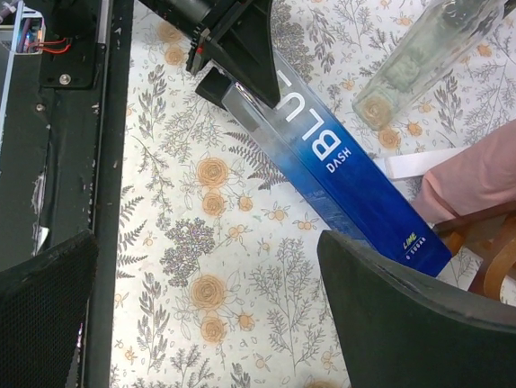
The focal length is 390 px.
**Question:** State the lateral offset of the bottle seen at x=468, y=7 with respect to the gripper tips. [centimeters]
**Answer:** right: 23.6 cm

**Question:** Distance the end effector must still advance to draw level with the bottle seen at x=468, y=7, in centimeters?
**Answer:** 27.3 cm

